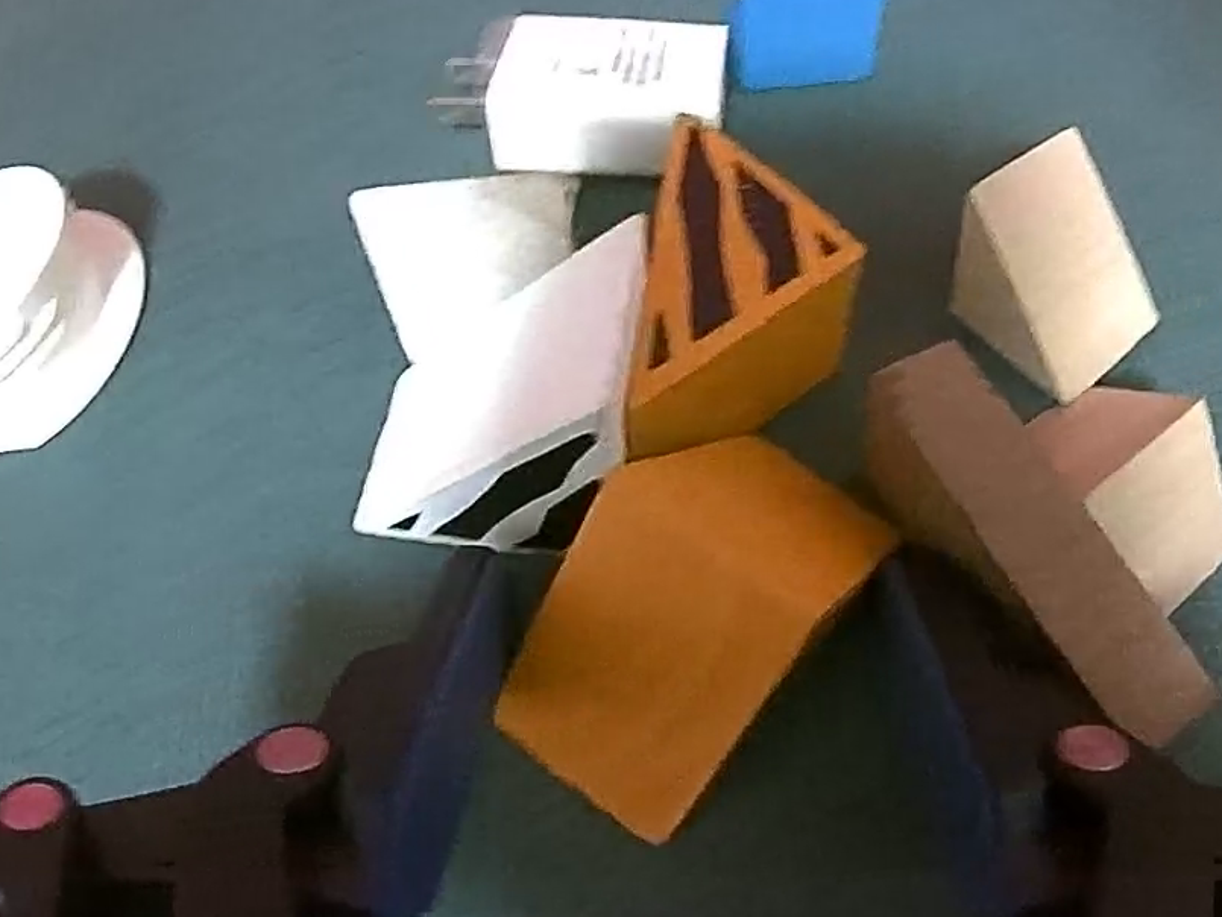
**Question:** Which is nearer to us in this shot, the orange block at (706, 570) or the blue block at (790, 35)? Answer in a sentence.
**Answer:** Between the blue block at (790, 35) and the orange block at (706, 570), the nearer to the camera turns out to be the orange block.

**Question:** How much jaw opening does the orange block at (706, 570) require? Answer in a sentence.
**Answer:** The physical width of the orange block at (706, 570) comes out to 2.9 cm.

